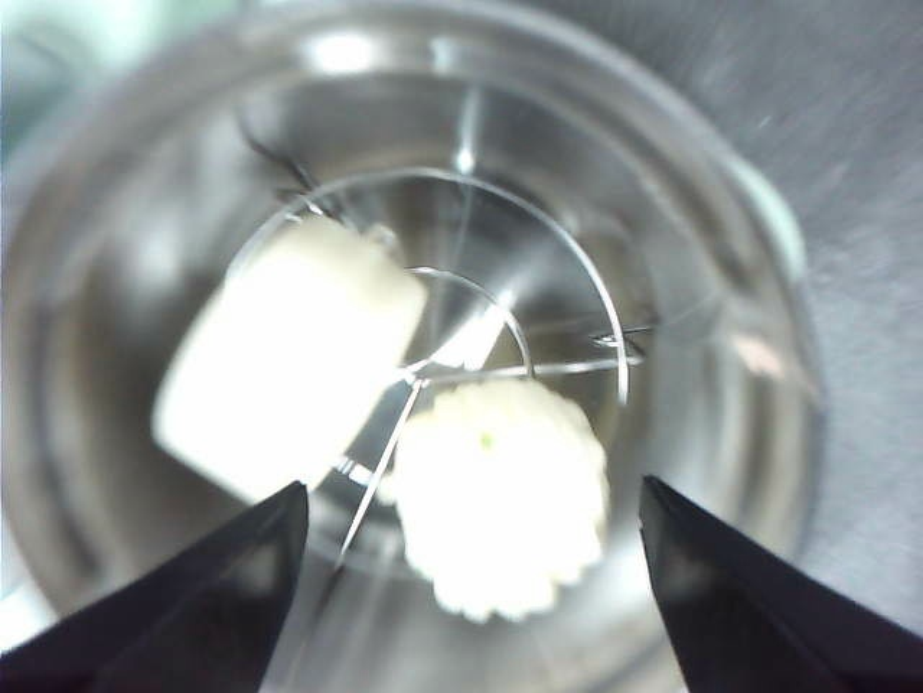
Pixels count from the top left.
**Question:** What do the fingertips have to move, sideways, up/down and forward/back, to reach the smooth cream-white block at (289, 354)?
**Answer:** left by 0.038 metres, up by 0.023 metres, forward by 0.016 metres

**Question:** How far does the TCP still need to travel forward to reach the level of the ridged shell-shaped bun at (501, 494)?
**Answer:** about 0.017 metres

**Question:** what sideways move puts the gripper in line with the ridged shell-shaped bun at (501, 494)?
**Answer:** right by 0.005 metres

